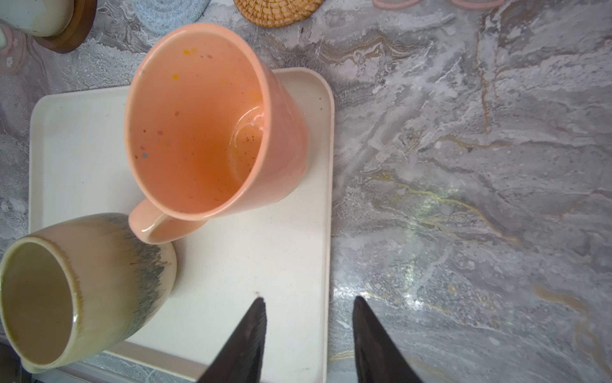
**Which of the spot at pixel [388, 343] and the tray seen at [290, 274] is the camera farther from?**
Of the spot at pixel [388, 343] and the tray seen at [290, 274], the more distant from the viewpoint is the tray seen at [290, 274].

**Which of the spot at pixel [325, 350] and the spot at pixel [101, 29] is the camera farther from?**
Of the spot at pixel [325, 350] and the spot at pixel [101, 29], the more distant from the viewpoint is the spot at pixel [101, 29].

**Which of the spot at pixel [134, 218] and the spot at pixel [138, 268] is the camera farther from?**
Of the spot at pixel [134, 218] and the spot at pixel [138, 268], the more distant from the viewpoint is the spot at pixel [138, 268].

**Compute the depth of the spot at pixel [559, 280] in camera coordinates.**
The spot at pixel [559, 280] has a depth from the camera of 0.145 meters.

